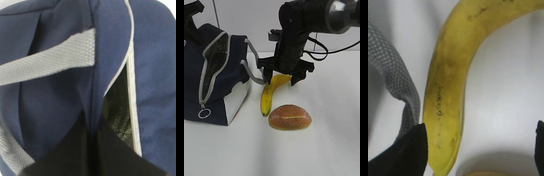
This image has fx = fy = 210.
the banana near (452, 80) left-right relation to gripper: Left.
